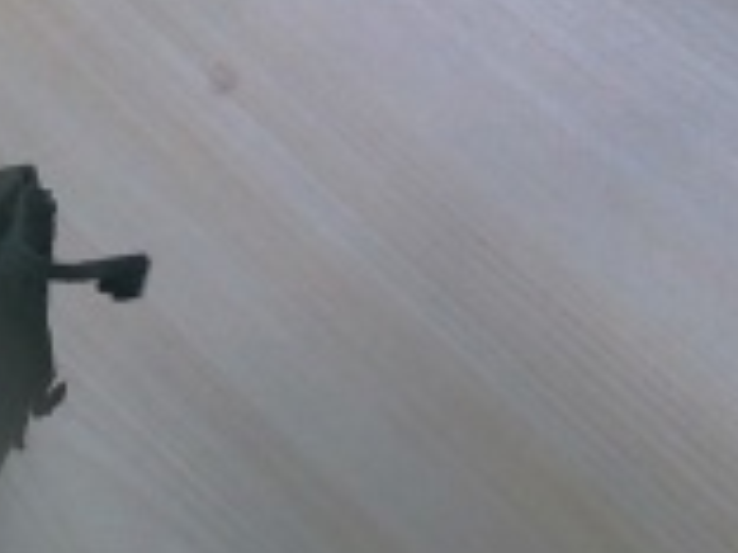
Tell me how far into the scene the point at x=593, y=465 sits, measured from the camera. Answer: Roughly 189 millimeters.
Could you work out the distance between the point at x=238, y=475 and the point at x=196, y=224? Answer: Roughly 49 millimeters.
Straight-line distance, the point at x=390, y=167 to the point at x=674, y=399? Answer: Roughly 66 millimeters.
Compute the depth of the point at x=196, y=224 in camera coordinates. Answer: Roughly 202 millimeters.
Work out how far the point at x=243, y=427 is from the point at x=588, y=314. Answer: Roughly 68 millimeters.
